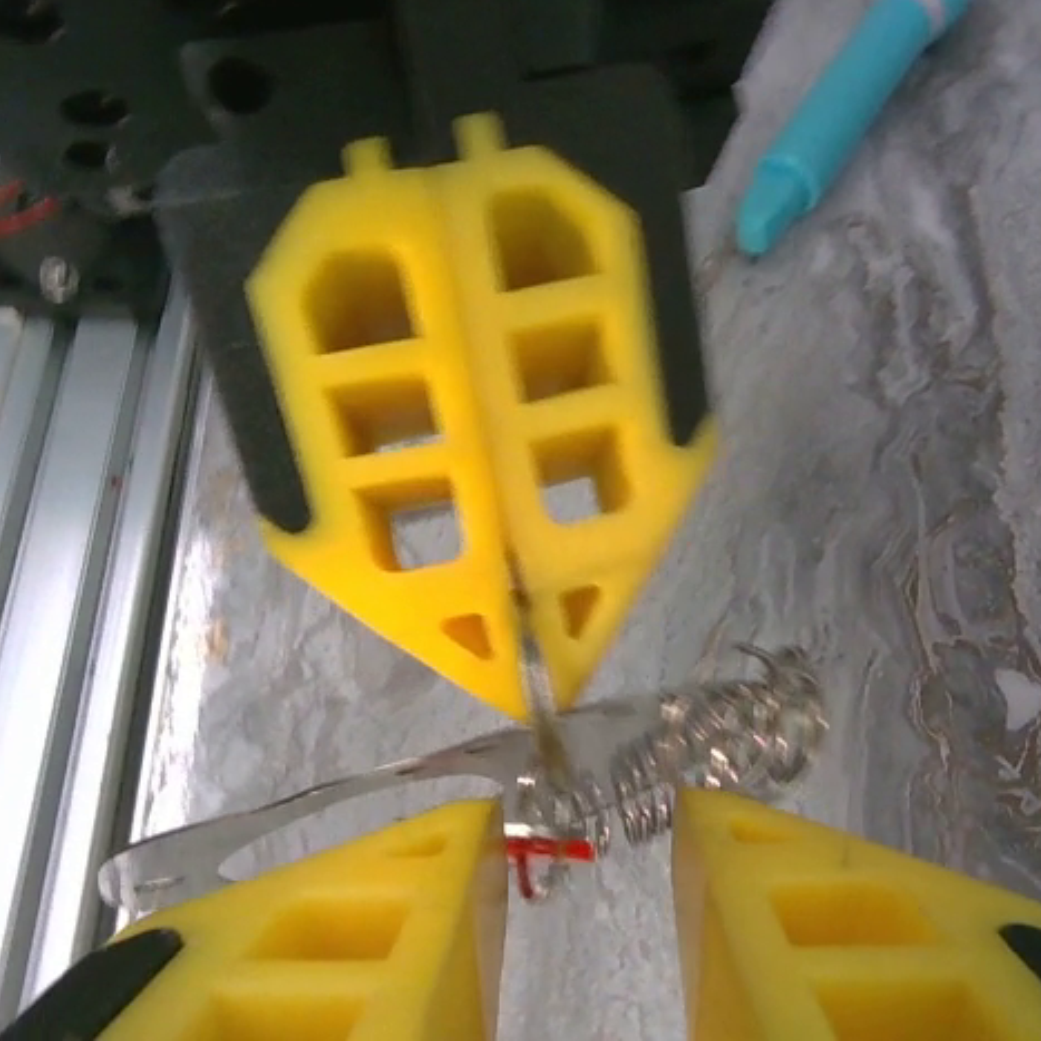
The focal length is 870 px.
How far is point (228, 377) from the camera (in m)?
0.087
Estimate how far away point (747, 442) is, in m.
0.340
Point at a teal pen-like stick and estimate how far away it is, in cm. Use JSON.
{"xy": [915, 5], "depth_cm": 41.4}
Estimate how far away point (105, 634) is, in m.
0.282
